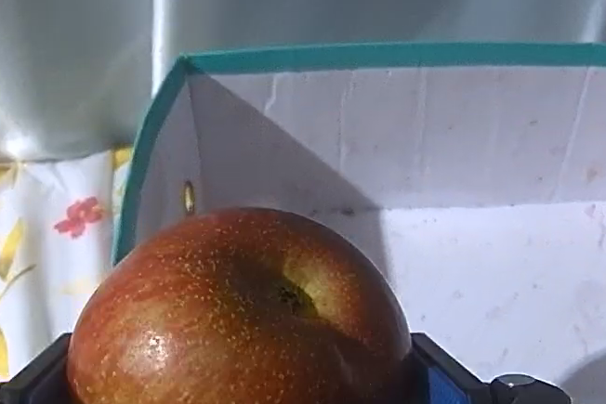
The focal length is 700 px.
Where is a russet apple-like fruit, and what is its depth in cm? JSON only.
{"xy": [241, 359], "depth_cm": 10.1}
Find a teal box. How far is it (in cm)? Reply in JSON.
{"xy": [602, 221], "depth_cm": 36.4}
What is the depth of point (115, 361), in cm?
10.5
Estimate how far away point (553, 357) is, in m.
0.304
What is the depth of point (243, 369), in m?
0.101
